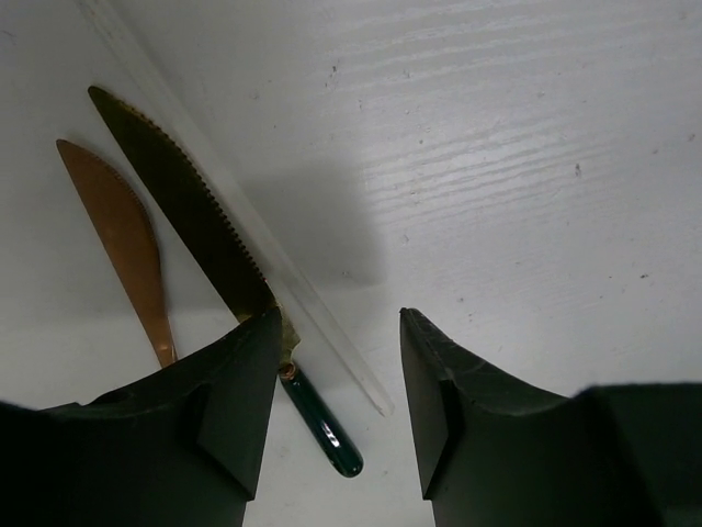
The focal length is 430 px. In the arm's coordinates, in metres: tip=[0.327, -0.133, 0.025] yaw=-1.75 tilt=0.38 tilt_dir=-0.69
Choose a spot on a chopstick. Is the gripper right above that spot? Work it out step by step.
Chopstick: at (306, 299)
Where the gripper would land: (332, 296)
Gap right in the picture ≈ -0.009 m
Gap up in the picture ≈ 0.000 m
Picture right, in the arm's axes = (cos(yaw), sin(yaw)) = (cos(-1.75), sin(-1.75)) = (-0.178, -0.984)
Picture up, in the arm's axes = (-sin(yaw), cos(yaw)) = (0.984, -0.178)
Move = gap right × picture right + gap up × picture up = -0.009 × (-0.178, -0.984) + 0.000 × (0.984, -0.178) = (0.002, 0.009) m
Goal = tip + move = (0.327, -0.133) + (0.002, 0.009) = (0.329, -0.124) m
Length of the move = √(0.002² + 0.009²) = 0.009 m
Lined up (within 0.02 m)? 0.009 < 0.02, so yes
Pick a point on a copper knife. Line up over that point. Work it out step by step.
Copper knife: at (115, 247)
Where the gripper would land: (332, 296)
Gap right in the picture ≈ -0.066 m
Gap up in the picture ≈ 0.030 m
Picture right, in the arm's axes = (cos(yaw), sin(yaw)) = (cos(-1.75), sin(-1.75)) = (-0.178, -0.984)
Picture up, in the arm's axes = (-sin(yaw), cos(yaw)) = (0.984, -0.178)
Move = gap right × picture right + gap up × picture up = -0.066 × (-0.178, -0.984) + 0.030 × (0.984, -0.178) = (0.041, 0.060) m
Goal = tip + move = (0.327, -0.133) + (0.041, 0.060) = (0.368, -0.073) m
Length of the move = √(0.041² + 0.060²) = 0.073 m
Lined up before the move (within 0.02 m)? 0.073 ≥ 0.02, so no
